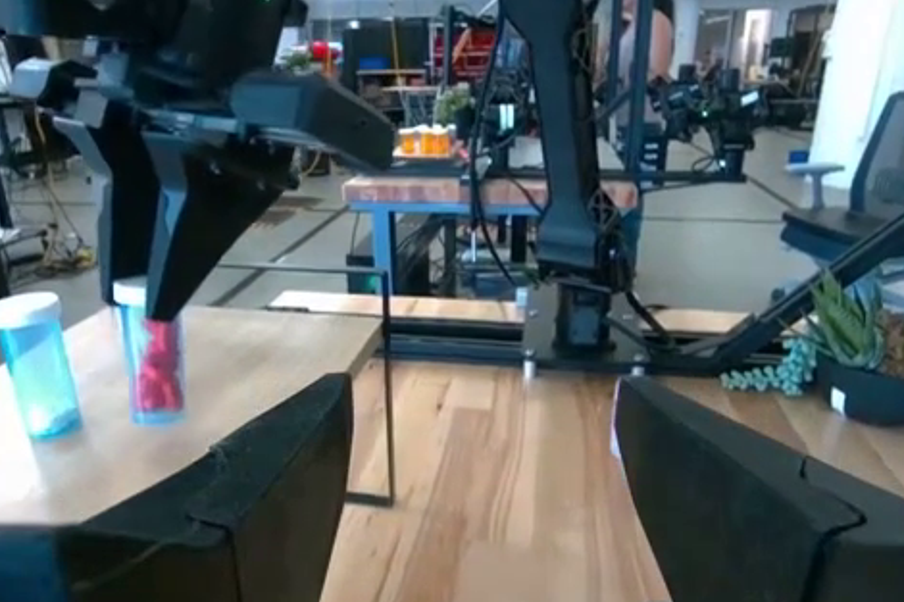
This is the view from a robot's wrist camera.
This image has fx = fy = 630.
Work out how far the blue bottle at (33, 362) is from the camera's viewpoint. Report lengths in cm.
27.4 centimeters
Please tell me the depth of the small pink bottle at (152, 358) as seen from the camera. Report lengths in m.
0.269 meters
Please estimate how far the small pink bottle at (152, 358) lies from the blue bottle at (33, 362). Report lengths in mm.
56 millimeters
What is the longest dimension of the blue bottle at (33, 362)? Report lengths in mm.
68 millimeters
